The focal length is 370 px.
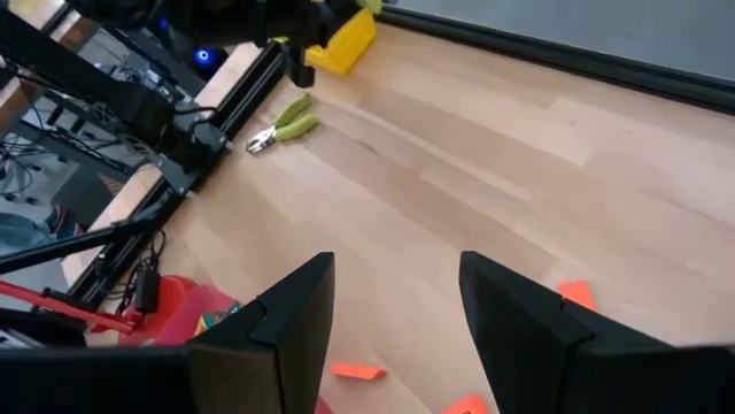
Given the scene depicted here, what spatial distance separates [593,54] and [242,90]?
0.55m

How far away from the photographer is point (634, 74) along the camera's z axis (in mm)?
381

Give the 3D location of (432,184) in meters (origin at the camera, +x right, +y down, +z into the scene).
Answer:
(0.078, -0.027, 0.442)

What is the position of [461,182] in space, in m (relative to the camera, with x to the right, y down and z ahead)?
(0.108, -0.028, 0.427)

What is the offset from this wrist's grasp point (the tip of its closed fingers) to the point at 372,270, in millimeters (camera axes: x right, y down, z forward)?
(-3, 55, 322)

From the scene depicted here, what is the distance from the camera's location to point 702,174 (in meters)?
0.33

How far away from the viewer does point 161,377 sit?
0.03m

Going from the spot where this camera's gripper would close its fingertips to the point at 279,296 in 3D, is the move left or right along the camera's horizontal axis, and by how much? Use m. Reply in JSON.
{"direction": "left", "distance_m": 0.028}

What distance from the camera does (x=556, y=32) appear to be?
18.31 inches

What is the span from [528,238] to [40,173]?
145.85 inches

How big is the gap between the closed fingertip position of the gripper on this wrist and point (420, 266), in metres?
0.30

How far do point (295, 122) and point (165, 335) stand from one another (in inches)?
13.51

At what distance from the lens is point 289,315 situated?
0.07 meters

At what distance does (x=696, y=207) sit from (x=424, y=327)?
0.26 m

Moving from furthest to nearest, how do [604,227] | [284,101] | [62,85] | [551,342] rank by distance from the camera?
1. [284,101]
2. [62,85]
3. [604,227]
4. [551,342]

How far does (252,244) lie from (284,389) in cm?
49.4

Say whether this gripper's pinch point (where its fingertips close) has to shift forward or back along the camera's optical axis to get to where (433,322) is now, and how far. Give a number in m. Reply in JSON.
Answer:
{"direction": "forward", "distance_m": 0.268}

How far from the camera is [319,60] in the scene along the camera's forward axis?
597mm

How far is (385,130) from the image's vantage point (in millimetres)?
507

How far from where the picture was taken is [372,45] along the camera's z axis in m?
0.59

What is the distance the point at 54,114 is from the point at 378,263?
328.1 centimetres

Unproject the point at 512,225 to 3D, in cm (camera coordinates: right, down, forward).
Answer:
(15.0, 1.9, 38.1)

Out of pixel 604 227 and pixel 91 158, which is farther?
pixel 91 158

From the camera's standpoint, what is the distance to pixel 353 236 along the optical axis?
0.46 m

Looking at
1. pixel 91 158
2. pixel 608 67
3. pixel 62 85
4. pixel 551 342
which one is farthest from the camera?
pixel 91 158

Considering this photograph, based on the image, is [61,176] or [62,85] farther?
[61,176]

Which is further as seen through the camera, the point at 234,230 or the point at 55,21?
the point at 55,21
